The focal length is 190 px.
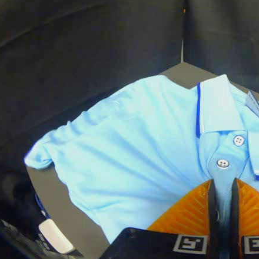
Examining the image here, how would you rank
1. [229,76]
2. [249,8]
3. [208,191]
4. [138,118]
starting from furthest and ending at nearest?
[229,76]
[249,8]
[138,118]
[208,191]

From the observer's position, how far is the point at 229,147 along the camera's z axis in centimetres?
15.4

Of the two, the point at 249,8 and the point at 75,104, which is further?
the point at 75,104

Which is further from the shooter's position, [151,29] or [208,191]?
[151,29]

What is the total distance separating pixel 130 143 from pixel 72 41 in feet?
1.745

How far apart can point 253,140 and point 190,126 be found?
0.225 ft

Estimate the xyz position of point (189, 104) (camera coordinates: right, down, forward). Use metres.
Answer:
(0.069, -0.034, 0.213)

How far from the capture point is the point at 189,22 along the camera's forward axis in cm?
58.0

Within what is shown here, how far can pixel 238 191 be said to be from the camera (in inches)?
4.30

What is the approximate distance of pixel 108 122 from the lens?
0.736ft

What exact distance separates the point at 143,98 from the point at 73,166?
125mm

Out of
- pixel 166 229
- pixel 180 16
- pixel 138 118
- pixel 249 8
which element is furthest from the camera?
pixel 180 16

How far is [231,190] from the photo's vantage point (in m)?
0.119

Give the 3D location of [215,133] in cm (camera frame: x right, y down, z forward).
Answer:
(8.0, 0.5, 16.8)

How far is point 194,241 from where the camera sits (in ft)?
0.221

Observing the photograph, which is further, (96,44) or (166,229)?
(96,44)

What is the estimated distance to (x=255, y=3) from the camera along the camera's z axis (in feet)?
1.293

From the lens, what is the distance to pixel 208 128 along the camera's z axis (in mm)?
174

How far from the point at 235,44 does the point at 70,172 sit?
68.0 cm

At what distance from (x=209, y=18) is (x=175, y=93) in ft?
1.728

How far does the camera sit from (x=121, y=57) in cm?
64.3

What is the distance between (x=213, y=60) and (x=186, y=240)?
0.743m

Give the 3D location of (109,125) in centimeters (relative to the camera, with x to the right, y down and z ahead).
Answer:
(-2.4, -0.4, 22.0)
